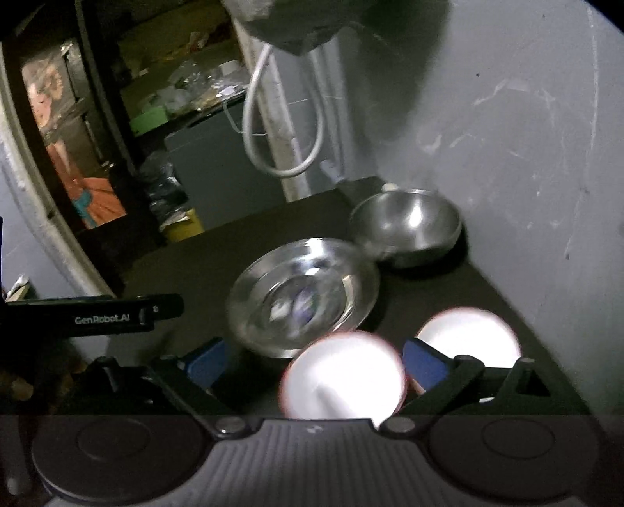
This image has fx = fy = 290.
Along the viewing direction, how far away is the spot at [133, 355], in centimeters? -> approx. 27.9 cm
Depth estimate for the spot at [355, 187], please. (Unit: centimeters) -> approx. 44.0 cm
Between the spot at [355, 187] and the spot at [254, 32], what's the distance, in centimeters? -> approx. 28.0 cm
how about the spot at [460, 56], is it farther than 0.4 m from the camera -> no
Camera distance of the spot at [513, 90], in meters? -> approx. 0.145 m
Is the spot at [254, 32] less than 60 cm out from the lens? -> yes
